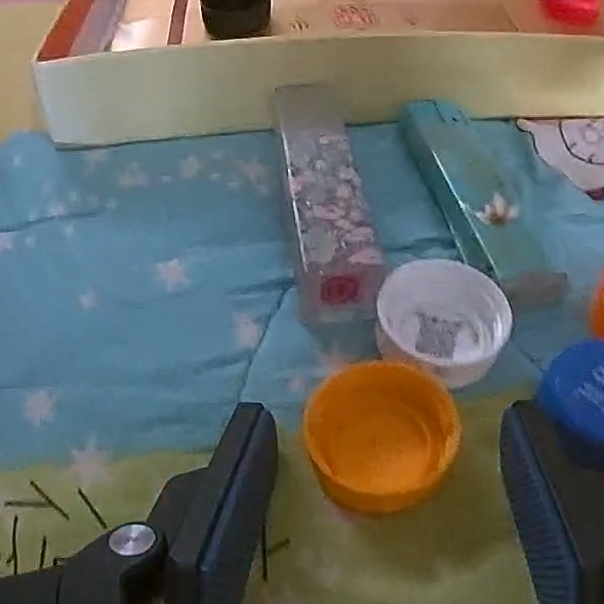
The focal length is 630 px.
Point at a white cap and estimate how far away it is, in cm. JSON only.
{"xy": [443, 321], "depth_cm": 14.0}
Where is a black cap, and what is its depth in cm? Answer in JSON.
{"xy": [236, 8], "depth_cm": 23.6}
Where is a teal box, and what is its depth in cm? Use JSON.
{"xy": [482, 196], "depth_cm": 17.1}
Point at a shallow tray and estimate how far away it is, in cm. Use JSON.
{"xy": [400, 78], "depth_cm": 19.7}
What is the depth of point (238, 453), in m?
0.099
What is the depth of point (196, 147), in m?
0.191
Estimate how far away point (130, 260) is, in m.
0.154
